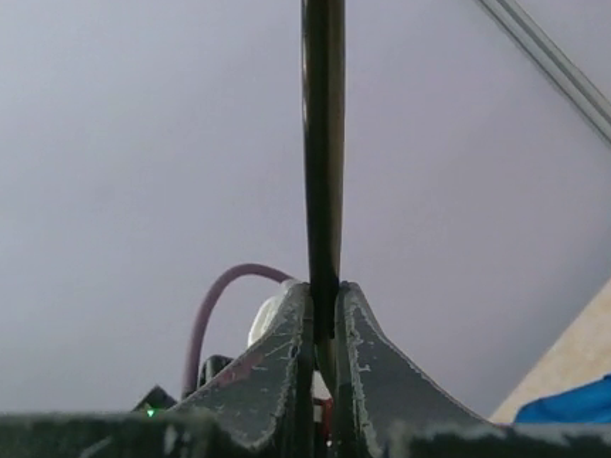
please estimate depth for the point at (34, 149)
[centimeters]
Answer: approximately 79 cm
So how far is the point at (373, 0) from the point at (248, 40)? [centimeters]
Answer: approximately 19 cm
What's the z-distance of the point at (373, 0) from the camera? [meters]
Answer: approximately 0.85 m
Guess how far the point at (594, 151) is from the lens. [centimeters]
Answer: approximately 89 cm
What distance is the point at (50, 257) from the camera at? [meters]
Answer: approximately 0.79 m
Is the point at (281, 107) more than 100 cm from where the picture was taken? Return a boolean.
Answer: false
